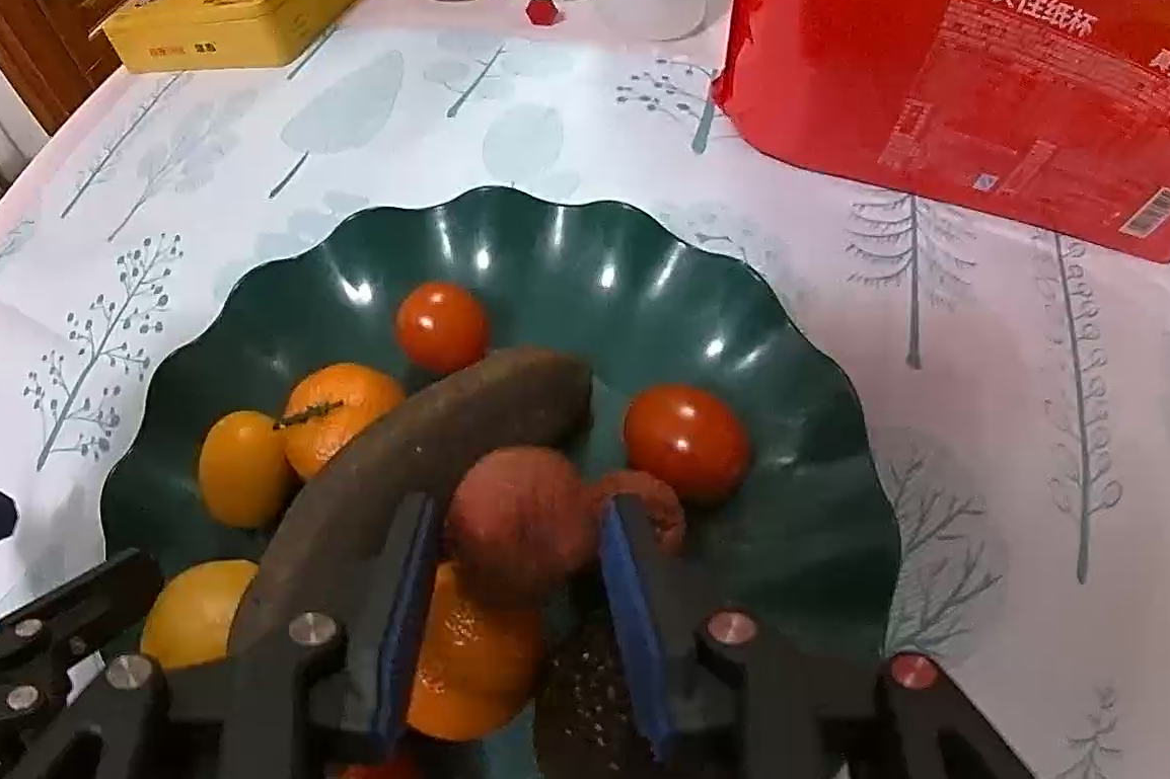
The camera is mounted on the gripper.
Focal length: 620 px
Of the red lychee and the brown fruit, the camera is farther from the brown fruit.
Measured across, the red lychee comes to 1.2 in.
